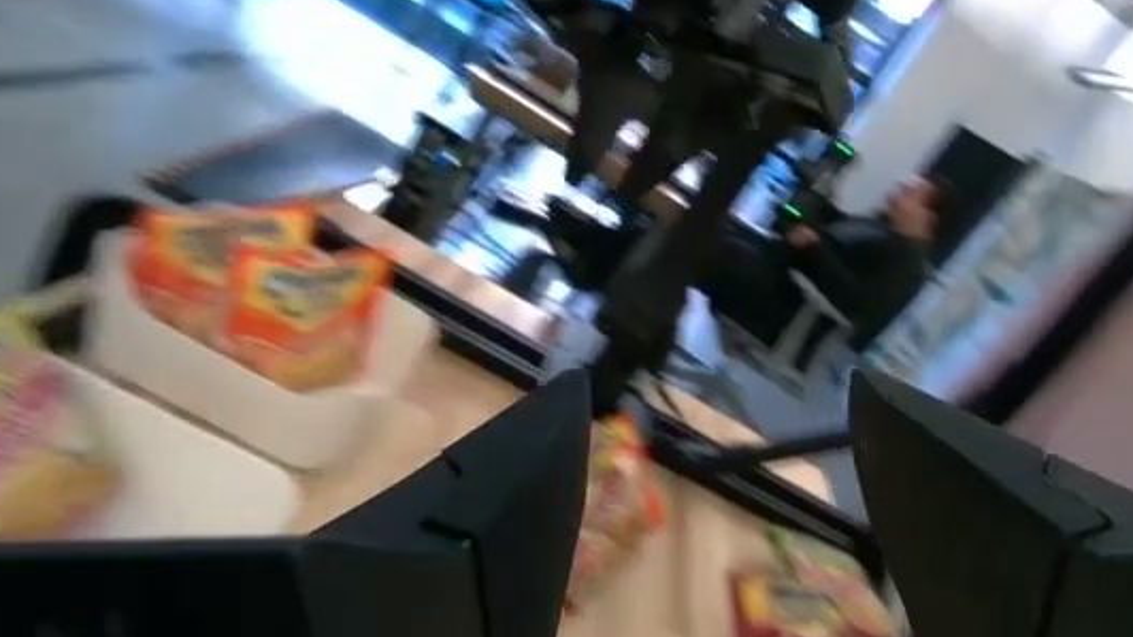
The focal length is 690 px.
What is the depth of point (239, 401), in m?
0.451
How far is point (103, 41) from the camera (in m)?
2.763
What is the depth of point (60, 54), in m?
2.500
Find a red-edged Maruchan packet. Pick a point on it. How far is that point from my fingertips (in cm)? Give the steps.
Where the fingertips would meet: at (719, 402), depth ≈ 11.0 cm
Red-edged Maruchan packet: at (305, 297), depth ≈ 48.2 cm
Ahead = object depth − fingertip depth = 48.2 − 11.0 = 37.2 cm
Right of the fingertips ≈ -25.6 cm
Down from the fingertips ≈ -0.9 cm
Total distance = √(ahead² + right² + down²) = √(37.2² + (-25.6)² + (-0.9)²) = 45.2 cm
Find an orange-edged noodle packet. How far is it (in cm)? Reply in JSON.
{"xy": [188, 241], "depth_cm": 45.6}
